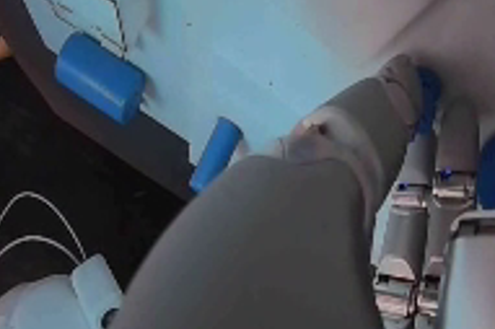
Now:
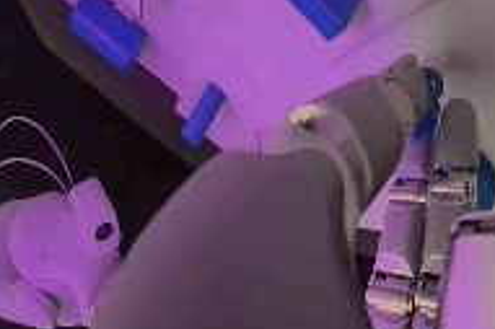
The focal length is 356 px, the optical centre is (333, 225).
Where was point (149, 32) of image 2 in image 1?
[143, 70]
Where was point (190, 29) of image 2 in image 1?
[189, 53]
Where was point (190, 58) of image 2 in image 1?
[194, 92]
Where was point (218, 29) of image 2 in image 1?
[223, 42]
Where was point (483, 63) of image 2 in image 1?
out of view
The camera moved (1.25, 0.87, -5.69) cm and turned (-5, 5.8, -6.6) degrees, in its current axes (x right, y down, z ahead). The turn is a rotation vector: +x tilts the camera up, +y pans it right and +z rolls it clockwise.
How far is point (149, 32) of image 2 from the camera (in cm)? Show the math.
In image 1: (143, 70)
Lens distortion: too large to triangulate
Depth ≈ 24.3 cm
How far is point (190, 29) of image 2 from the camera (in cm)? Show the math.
In image 1: (189, 53)
Lens distortion: too large to triangulate
Depth ≈ 21.0 cm
